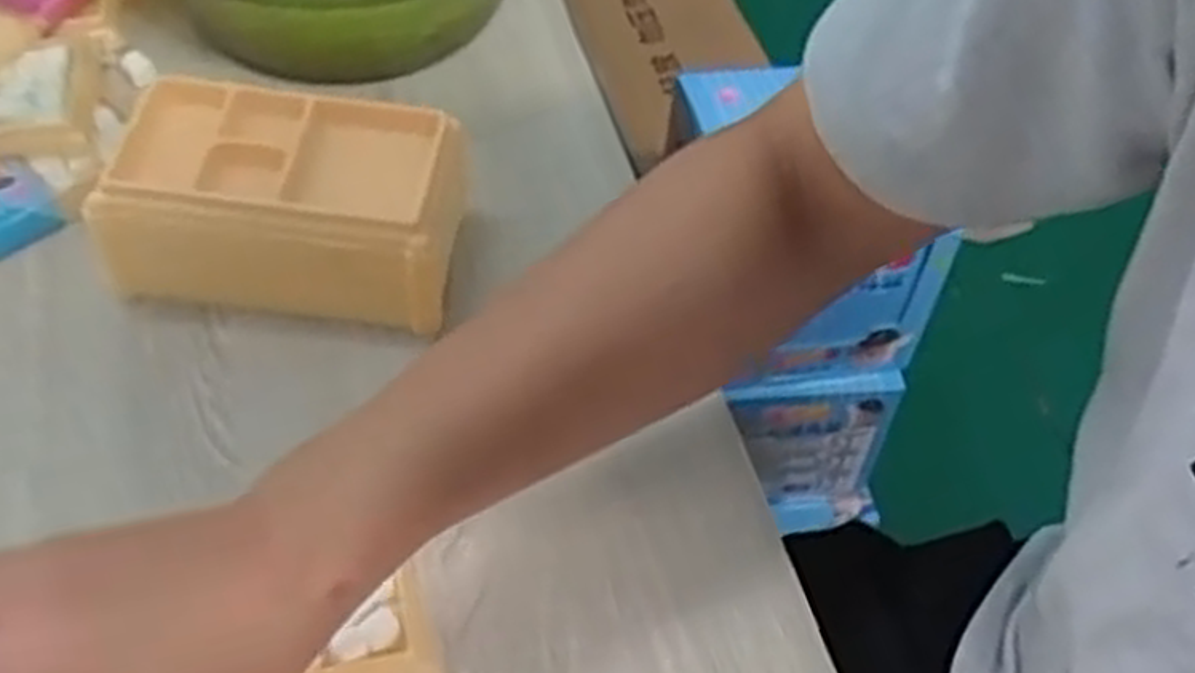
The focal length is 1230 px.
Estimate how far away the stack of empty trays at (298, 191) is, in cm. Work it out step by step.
Endpoints: (89, 190), (458, 241)
Real size ~ 15.5 cm
Size in pixels = sqrt((458 - 89)**2 + (241 - 190)**2) = 373 px
Distance from the camera = focal length * real size / size in pixels = 1230 * 15.5 / 373 = 51.1 cm
